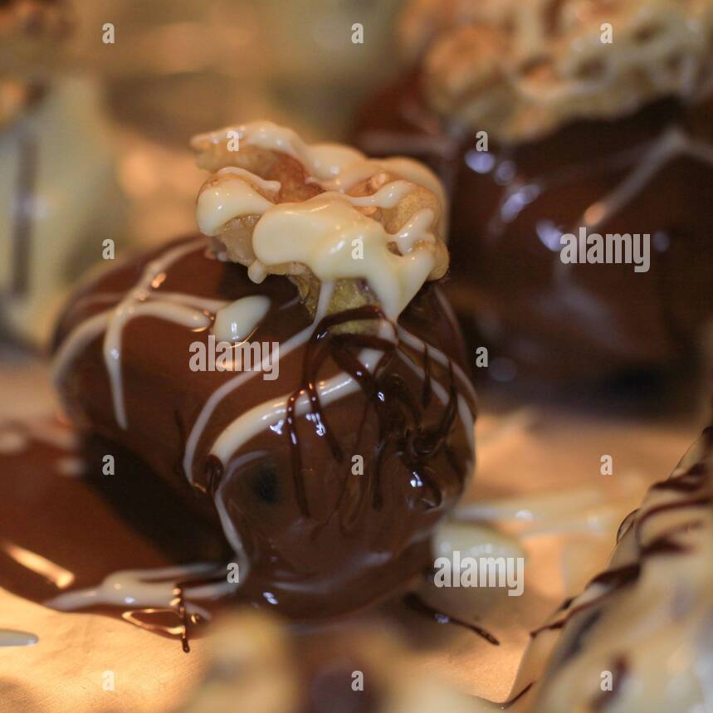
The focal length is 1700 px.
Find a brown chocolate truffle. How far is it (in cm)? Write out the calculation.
Position in the image: (299, 438)
Opposite edges: (72, 302), (441, 516)
Apparent span = sqrt((441 - 72)^2 + (516 - 302)^2) = 427 px
Real span: about 3.4 cm
Depth = focal length * real span / apparent span = 1700 * 3.4 / 427 = 13.5 cm
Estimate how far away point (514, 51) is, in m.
0.161
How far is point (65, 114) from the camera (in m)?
0.175
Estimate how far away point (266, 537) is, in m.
0.136
